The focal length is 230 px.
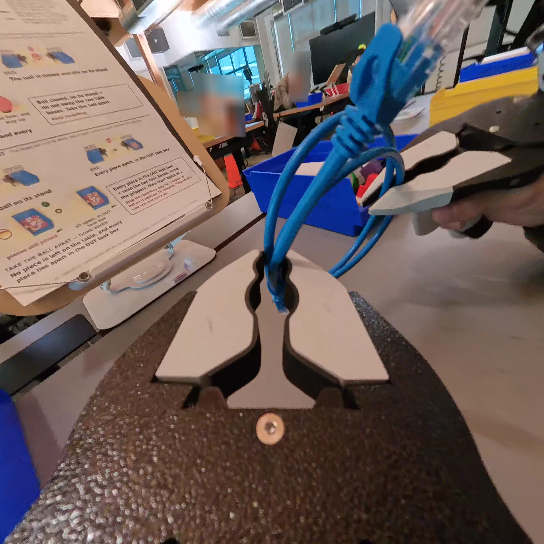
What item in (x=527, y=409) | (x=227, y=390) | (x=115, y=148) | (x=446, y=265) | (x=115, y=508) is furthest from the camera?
(x=115, y=148)

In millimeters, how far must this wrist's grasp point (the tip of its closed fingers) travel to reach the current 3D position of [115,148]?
314

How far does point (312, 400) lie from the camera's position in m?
0.198

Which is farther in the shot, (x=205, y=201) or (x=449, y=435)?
(x=205, y=201)

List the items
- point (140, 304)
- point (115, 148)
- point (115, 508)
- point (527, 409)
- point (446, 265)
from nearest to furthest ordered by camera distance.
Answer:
1. point (115, 508)
2. point (527, 409)
3. point (446, 265)
4. point (115, 148)
5. point (140, 304)

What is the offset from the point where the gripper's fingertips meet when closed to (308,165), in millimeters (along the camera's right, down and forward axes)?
(85, -237, 385)

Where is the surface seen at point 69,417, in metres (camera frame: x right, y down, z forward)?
(-0.214, 0.154, 0.241)

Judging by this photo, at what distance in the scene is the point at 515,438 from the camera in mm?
150

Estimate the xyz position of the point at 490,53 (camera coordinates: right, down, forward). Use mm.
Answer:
(1792, -1798, 1875)

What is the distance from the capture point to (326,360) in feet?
0.221

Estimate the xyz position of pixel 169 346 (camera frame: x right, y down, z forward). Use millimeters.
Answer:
(-32, 23, 71)

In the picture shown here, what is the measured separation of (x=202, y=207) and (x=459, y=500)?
372mm

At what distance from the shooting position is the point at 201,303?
0.289ft

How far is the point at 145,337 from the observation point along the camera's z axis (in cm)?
7.4

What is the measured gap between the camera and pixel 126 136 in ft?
1.061

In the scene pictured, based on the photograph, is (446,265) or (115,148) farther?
(115,148)

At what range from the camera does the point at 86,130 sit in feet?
0.970

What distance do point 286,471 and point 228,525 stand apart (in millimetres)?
12

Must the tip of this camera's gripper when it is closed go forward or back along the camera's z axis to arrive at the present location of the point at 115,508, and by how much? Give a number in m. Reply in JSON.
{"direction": "back", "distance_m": 0.104}

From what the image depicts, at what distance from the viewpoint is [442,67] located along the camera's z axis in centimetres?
354.9

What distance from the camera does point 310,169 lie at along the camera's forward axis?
1.673 ft

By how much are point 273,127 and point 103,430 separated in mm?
4181

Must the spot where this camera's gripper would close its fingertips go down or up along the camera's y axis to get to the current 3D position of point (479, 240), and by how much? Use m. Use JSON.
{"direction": "up", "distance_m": 0.031}

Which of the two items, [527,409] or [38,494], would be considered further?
[38,494]

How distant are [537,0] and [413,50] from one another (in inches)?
127.43

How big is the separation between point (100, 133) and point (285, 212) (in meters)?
0.321

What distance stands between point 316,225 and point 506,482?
372 mm
